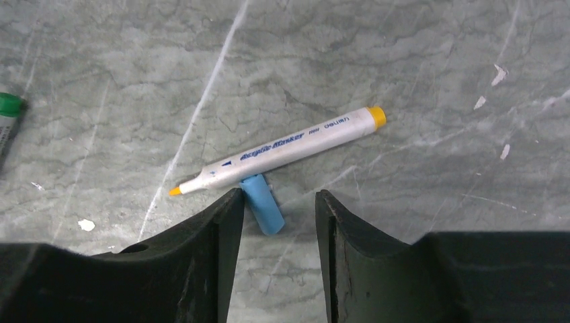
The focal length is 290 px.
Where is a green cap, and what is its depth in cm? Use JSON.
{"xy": [11, 107], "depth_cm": 13.1}
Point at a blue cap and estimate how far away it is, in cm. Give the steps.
Location: (264, 208)
Edge pixels: (249, 177), (276, 233)
Size in the image = √((276 − 249)² + (233 − 177)²) = 62 px
Physical size ≈ 3.3 cm
Depth = focal length × physical size / size in the image = 290 × 3.3 / 62 = 15.4 cm
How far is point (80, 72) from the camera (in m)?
0.14
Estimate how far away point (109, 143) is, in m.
0.14
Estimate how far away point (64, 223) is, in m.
0.15
